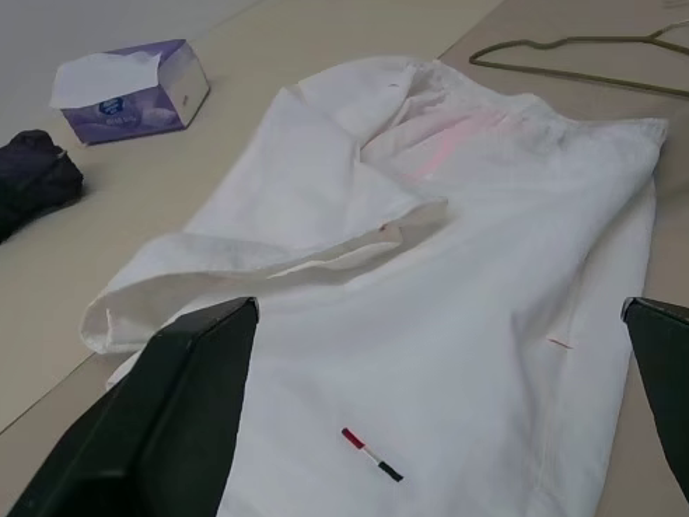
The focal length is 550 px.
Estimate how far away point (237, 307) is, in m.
0.093
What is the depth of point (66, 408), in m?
0.303
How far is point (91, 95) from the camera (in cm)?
51.9
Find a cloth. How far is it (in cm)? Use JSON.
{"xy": [436, 237], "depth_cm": 32.1}
